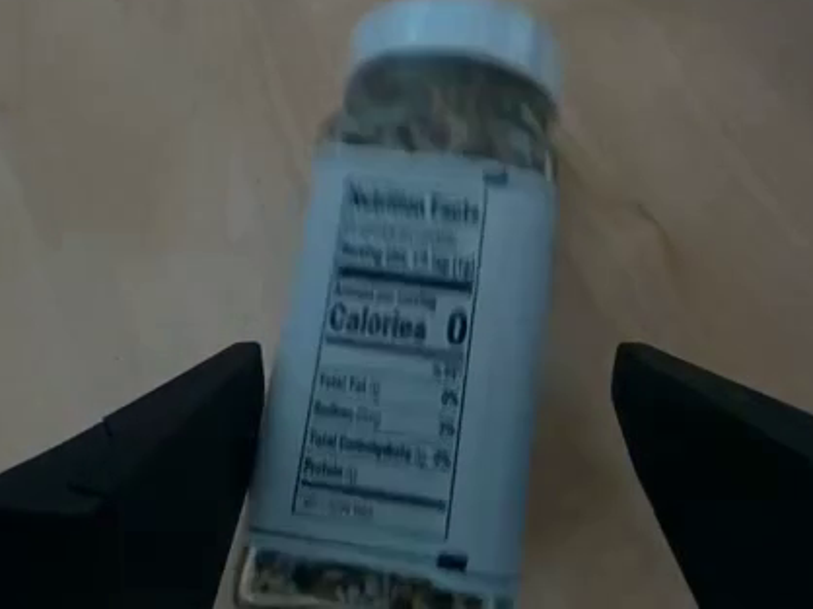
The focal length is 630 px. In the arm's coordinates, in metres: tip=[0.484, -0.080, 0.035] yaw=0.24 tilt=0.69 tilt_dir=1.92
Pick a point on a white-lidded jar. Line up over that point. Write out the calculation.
White-lidded jar: at (432, 298)
Going straight down, the gripper lands at: (439, 368)
Offset right in the image ≈ -0.001 m
Offset up in the image ≈ 0.008 m
Image right, in the arm's axes = (cos(yaw), sin(yaw)) = (cos(0.24), sin(0.24)) = (0.971, 0.238)
Image up, in the arm's axes = (-sin(yaw), cos(yaw)) = (-0.238, 0.971)
Move = offset right · image right + offset up · image up = -0.001 · (0.971, 0.238) + 0.008 · (-0.238, 0.971) = (-0.003, 0.008) m
Target = tip + move = (0.484, -0.080) + (-0.003, 0.008) = (0.481, -0.072) m
Distance to move = √((-0.003)² + 0.008²) = 0.009 m
Lined up before moving (within 0.02 m)? 0.009 < 0.02, so yes
